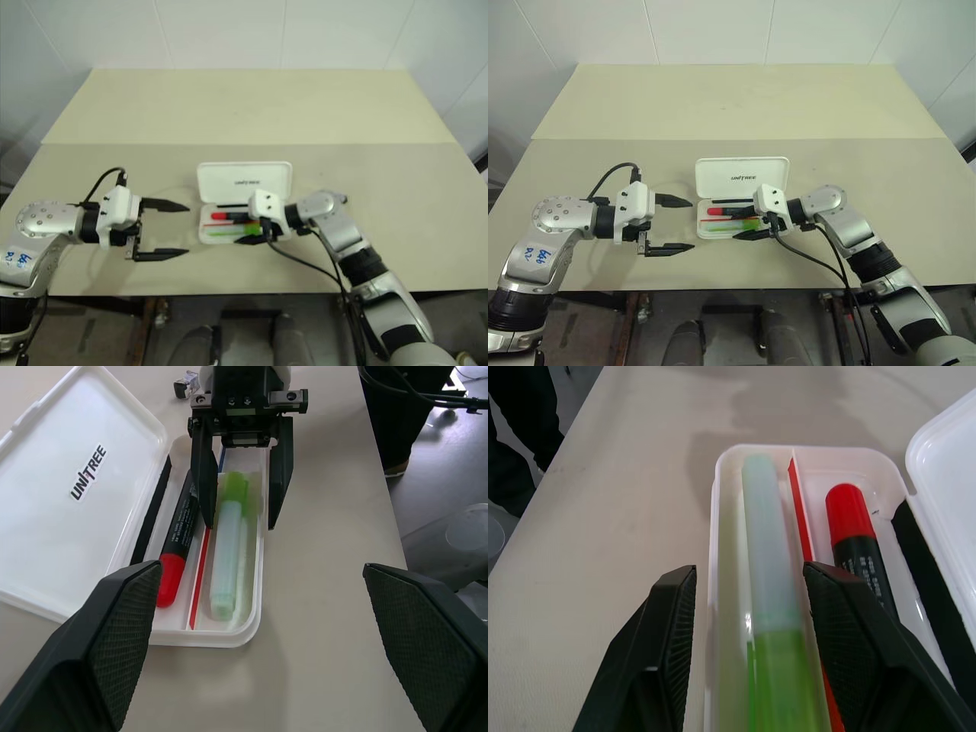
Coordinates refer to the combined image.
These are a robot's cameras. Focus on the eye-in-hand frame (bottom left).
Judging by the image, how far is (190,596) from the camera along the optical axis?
188mm

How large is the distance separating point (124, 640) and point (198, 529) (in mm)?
151

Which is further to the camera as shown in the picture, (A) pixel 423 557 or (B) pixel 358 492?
(A) pixel 423 557

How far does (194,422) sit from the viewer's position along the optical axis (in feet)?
0.654

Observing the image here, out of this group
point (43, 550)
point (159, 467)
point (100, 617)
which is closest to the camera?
point (100, 617)

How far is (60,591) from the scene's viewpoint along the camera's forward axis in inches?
6.43

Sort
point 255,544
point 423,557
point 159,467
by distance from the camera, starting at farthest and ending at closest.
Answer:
point 423,557 > point 159,467 > point 255,544

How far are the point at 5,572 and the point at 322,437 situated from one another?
0.874 feet

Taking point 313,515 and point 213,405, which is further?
point 313,515

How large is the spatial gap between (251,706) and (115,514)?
0.504 feet

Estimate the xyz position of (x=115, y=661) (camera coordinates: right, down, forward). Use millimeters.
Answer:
(-29, 25, 67)

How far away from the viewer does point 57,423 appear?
19.6 centimetres

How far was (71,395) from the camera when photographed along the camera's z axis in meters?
0.212

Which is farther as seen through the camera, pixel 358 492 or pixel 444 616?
pixel 358 492

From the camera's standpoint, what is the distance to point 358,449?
272 mm

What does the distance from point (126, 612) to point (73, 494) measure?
0.149m

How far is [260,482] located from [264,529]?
40 millimetres

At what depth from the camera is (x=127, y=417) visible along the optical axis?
254 millimetres

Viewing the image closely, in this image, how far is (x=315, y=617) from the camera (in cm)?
17.6

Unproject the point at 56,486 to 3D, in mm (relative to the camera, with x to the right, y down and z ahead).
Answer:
(-114, -39, 182)

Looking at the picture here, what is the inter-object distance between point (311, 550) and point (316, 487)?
0.066 m

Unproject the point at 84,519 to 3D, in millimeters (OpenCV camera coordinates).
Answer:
(-101, -20, 191)

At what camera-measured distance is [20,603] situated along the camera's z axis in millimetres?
145
